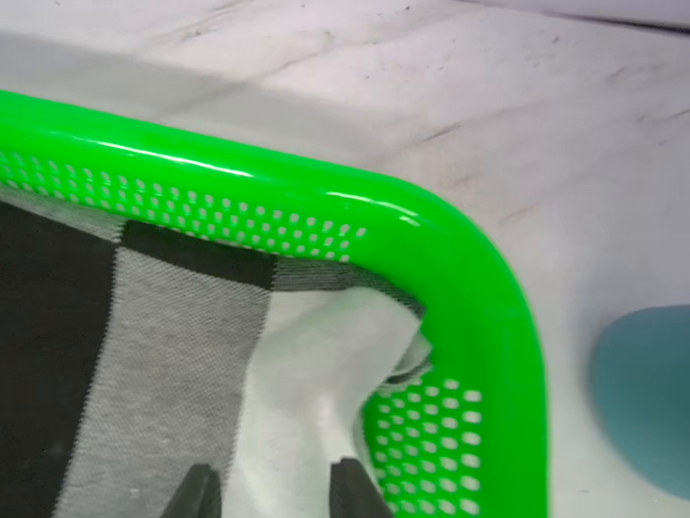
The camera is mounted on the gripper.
How long would a straight line from the spot at pixel (6,329) to the spot at pixel (123,244) be?
A: 29 cm B: 3 cm C: 14 cm D: 6 cm
=> D
Checking: how far is the spot at pixel (6,329) from my camera right now?
A: 5 cm B: 27 cm C: 16 cm D: 9 cm
=> C
Looking at this photo, what's the depth of the spot at pixel (21,122)?
A: 6 cm B: 13 cm C: 27 cm
=> B
Which has the lower depth value, the spot at pixel (123,244) or the spot at pixel (662,119)?
A: the spot at pixel (662,119) B: the spot at pixel (123,244)
=> B
Does the spot at pixel (449,395) fall at a range of less than 30 cm from the camera?
A: Yes B: No
=> A
For this image, determine the depth of the spot at pixel (660,245).
A: 18 cm B: 97 cm C: 56 cm D: 32 cm
=> D
If I drew a straight line from the spot at pixel (21,122) to the spot at pixel (449,395), how long would it be?
A: 5 cm B: 20 cm C: 8 cm D: 13 cm
=> B
